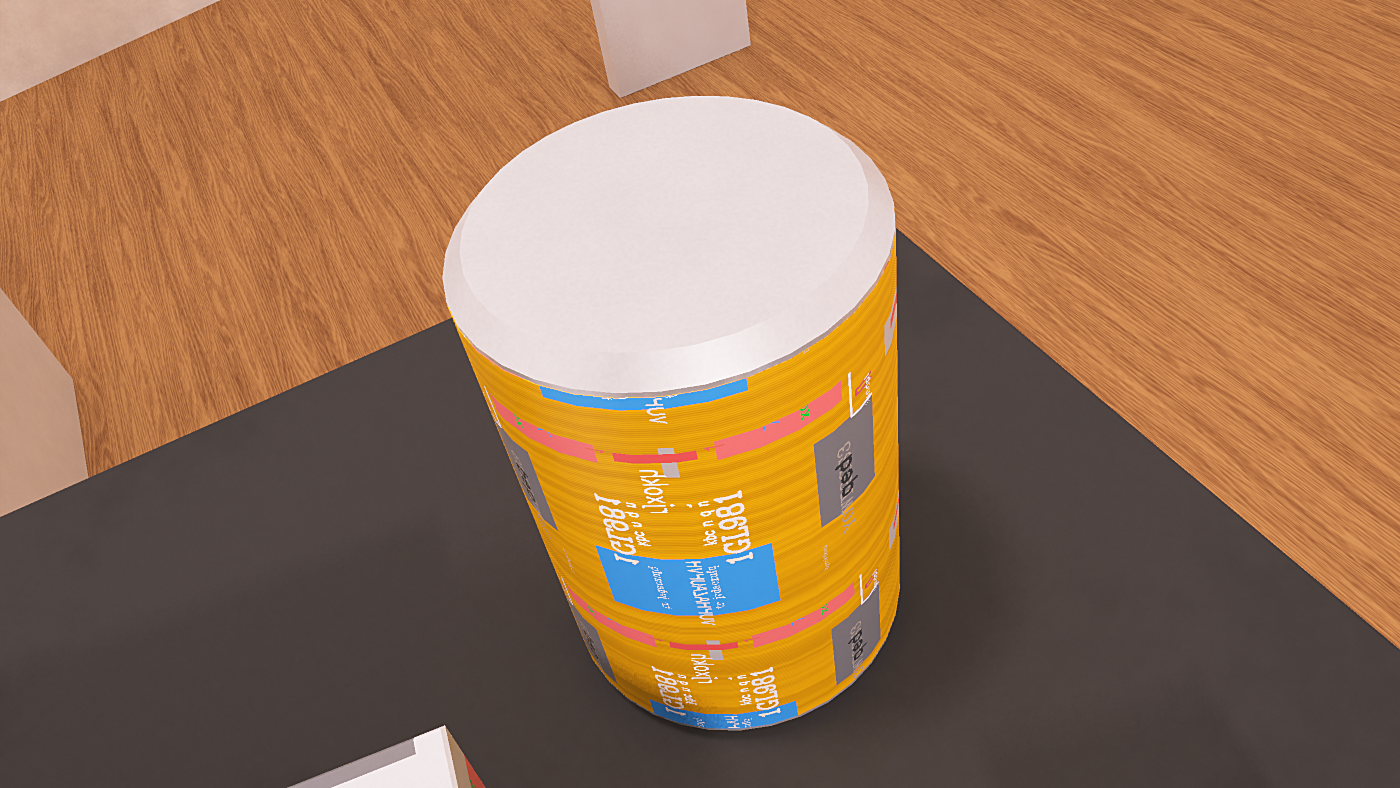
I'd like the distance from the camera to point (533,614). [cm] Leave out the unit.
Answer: 25.7
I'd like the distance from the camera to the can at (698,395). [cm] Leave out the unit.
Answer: 15.3
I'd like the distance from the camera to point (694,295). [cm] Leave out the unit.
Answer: 15.9
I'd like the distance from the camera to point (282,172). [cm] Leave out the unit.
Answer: 218.4
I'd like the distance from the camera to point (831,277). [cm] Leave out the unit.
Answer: 15.8
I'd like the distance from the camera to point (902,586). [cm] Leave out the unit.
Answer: 24.8
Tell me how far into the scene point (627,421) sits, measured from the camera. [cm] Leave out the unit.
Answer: 15.7
